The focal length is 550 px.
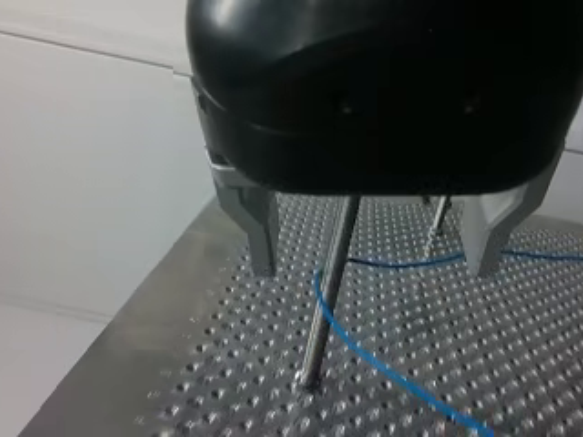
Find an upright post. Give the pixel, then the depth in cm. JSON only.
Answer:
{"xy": [327, 292], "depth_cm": 31.2}

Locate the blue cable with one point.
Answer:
(367, 355)

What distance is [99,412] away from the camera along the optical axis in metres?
0.292

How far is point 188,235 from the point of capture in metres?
0.506

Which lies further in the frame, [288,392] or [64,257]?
[64,257]

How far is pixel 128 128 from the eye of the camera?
50.38 inches

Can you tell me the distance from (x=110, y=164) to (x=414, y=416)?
3.711 ft

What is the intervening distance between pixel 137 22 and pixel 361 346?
106.4 cm

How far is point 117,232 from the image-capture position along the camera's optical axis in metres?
1.383

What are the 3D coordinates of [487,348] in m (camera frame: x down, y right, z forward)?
(0.099, 0.149, 0.411)

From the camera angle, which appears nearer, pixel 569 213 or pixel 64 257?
pixel 569 213

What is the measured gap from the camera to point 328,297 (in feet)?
1.026

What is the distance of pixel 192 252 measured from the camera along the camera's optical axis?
0.476m

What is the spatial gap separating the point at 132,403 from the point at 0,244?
51.11 inches

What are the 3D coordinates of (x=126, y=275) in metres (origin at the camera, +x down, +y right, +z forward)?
(0.145, -0.414, 1.429)

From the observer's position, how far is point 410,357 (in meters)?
0.386

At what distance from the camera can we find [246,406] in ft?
1.020

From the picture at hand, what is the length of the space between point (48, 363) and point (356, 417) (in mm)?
1176

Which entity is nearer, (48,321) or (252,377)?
(252,377)
